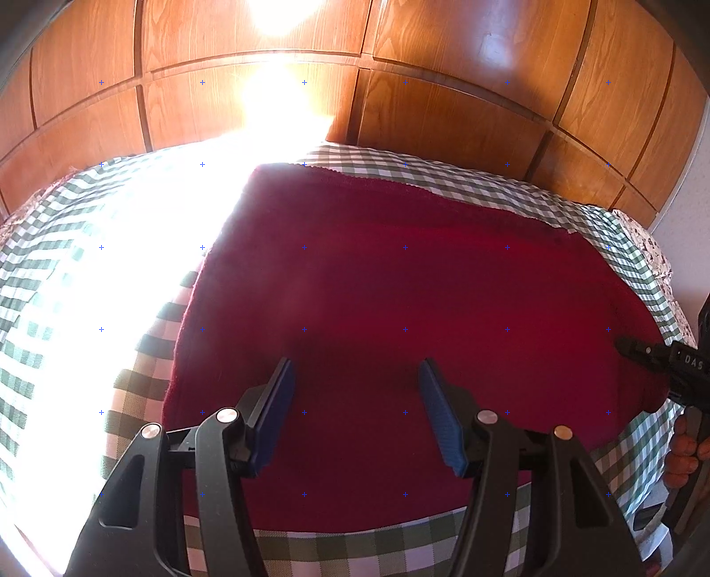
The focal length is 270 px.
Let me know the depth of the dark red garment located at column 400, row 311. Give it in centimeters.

17 centimeters

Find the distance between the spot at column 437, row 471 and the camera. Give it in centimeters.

11 centimeters

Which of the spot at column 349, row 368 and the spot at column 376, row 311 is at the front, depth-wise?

the spot at column 349, row 368

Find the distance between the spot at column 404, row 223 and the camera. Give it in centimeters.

21 centimeters

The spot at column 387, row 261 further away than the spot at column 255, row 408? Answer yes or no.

yes

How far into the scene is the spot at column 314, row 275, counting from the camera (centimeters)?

17 centimeters

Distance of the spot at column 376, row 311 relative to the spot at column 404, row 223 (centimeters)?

8 centimeters

